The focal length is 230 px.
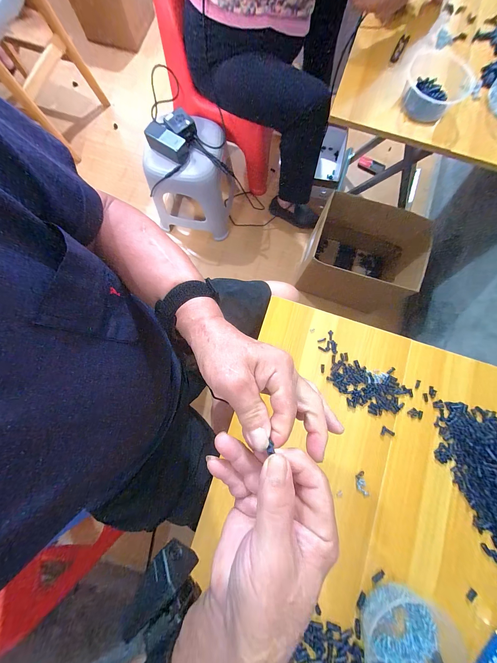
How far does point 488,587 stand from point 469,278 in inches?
29.77

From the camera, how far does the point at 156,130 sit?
788 mm

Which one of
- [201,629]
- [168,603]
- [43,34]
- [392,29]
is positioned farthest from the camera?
[43,34]

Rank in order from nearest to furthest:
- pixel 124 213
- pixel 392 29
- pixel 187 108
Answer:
pixel 124 213
pixel 392 29
pixel 187 108

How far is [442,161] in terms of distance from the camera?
0.971 meters

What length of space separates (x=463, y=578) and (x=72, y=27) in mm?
2859

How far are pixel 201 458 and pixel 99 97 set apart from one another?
1860 mm

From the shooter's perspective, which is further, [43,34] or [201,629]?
[43,34]

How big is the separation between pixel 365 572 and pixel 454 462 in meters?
0.248

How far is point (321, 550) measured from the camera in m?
0.150

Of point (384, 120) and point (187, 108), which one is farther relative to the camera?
point (187, 108)

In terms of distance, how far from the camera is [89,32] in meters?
1.413

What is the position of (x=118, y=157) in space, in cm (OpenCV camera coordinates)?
(-73.9, -98.7, 128.4)

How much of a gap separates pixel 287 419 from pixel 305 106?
1.033 metres

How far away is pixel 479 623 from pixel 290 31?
4.587 feet

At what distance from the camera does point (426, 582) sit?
36.4cm

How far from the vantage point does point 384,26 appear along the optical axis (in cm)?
61.8

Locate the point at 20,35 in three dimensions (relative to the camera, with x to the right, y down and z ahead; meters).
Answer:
(-1.044, -1.353, 1.037)

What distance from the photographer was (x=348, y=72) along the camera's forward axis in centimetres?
66.6

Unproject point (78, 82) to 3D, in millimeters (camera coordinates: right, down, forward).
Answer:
(-908, -1333, 1213)

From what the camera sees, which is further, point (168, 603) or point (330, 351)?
point (330, 351)

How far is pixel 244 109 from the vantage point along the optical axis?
82.8 cm

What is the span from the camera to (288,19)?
636mm
